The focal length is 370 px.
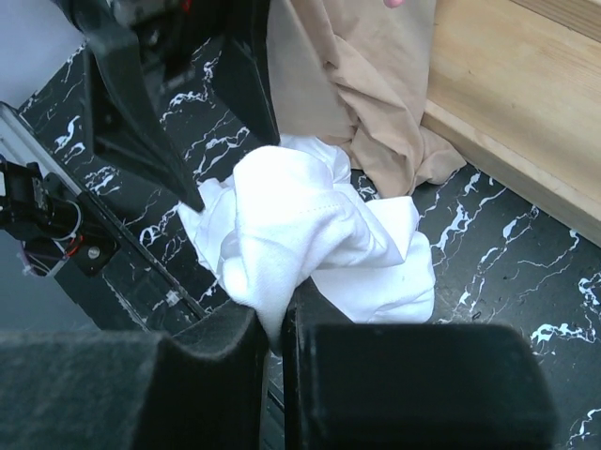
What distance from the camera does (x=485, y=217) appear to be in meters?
0.46

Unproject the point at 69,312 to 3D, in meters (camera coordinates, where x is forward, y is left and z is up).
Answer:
(0.557, 0.354, -0.128)

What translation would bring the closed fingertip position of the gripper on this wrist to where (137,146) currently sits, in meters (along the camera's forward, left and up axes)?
(0.080, 0.094, 0.068)

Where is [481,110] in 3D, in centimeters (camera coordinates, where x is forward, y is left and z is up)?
(48.2, -23.7, 15.6)

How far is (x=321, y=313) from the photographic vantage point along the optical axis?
0.297ft

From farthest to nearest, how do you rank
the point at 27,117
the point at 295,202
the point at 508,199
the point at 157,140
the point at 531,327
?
the point at 27,117 > the point at 508,199 > the point at 531,327 > the point at 157,140 > the point at 295,202

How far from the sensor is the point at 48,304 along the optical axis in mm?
569

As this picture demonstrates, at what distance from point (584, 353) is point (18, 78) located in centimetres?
98.3

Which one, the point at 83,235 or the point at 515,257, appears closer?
the point at 515,257

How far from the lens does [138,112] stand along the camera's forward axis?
200 mm

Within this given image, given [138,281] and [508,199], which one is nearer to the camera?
[508,199]

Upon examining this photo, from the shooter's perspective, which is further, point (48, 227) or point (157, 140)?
point (48, 227)

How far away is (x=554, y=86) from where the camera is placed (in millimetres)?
468

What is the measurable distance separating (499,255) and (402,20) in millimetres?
300

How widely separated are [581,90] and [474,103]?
0.13m

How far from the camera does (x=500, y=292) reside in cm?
43.7

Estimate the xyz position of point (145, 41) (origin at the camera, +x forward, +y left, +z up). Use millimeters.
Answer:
(211, 90, 108)

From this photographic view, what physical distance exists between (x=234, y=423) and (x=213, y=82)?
0.28 metres

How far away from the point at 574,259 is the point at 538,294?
0.194 feet

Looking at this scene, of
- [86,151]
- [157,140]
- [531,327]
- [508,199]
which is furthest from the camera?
[86,151]

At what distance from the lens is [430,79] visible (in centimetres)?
50.5

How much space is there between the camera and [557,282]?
1.397 feet

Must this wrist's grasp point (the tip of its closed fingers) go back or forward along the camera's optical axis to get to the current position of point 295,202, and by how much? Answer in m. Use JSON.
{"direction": "back", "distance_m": 0.035}

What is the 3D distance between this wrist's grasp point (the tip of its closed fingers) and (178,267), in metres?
0.42

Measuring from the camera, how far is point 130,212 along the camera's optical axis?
22.45 inches

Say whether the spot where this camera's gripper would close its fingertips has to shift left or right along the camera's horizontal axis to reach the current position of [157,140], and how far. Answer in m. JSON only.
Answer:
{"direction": "left", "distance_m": 0.076}
